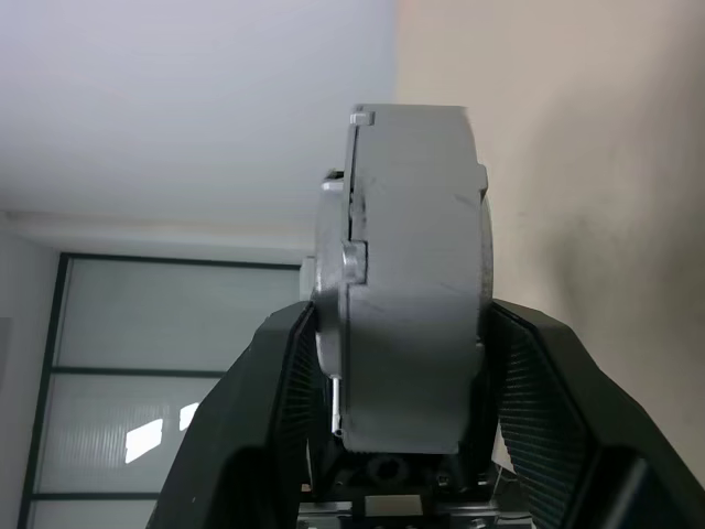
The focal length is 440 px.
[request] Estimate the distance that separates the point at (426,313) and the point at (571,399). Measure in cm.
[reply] 3 centimeters
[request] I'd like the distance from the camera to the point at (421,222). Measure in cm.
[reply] 8 centimeters
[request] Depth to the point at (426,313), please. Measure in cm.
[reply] 8 centimeters
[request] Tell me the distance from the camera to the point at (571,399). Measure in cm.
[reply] 6 centimeters
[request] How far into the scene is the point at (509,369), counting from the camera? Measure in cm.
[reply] 8 centimeters
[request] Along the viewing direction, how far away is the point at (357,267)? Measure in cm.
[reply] 8 centimeters
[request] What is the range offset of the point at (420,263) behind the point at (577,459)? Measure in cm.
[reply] 2 centimeters
